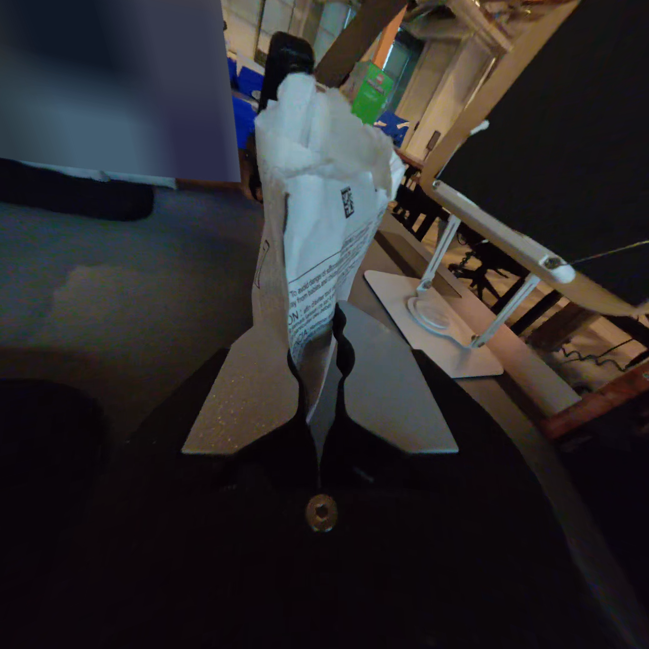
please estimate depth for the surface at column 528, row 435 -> ~31.8 cm.
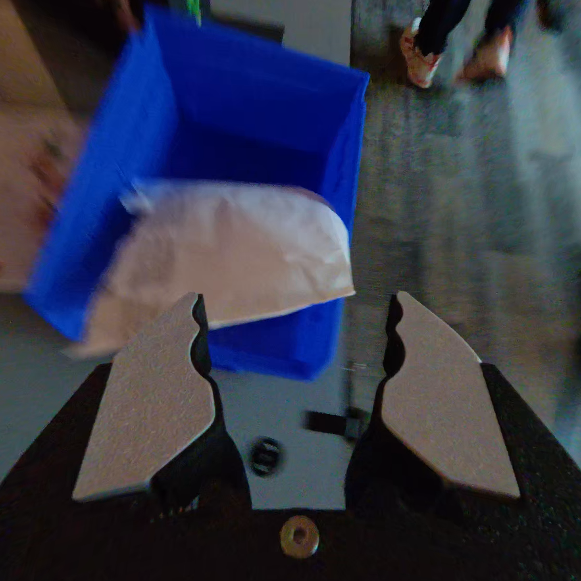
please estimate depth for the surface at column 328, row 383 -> ~32.6 cm.
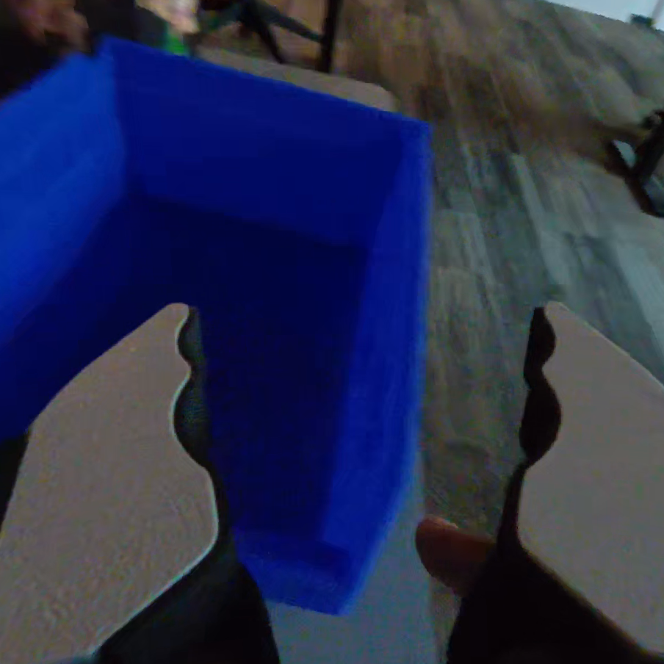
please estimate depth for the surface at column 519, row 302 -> ~157.3 cm.
